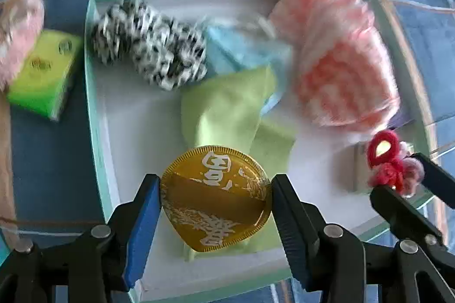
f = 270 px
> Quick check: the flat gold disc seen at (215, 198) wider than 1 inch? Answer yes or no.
Yes.
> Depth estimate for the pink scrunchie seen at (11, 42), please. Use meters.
Around 0.15 meters.
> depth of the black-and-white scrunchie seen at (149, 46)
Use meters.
Roughly 0.16 meters from the viewpoint.
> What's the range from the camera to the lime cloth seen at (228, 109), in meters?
Estimated at 0.17 meters.
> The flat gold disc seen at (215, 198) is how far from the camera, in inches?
That's 4 inches.
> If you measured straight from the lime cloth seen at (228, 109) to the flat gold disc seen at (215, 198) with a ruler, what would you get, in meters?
Best guess: 0.07 meters.
